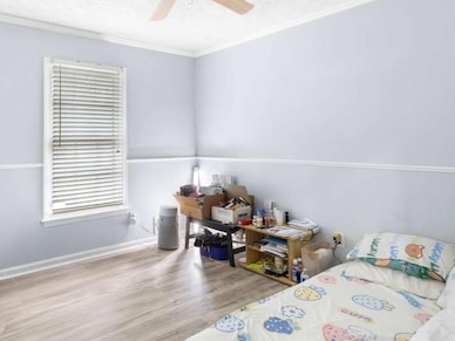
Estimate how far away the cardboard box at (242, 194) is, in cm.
375.8
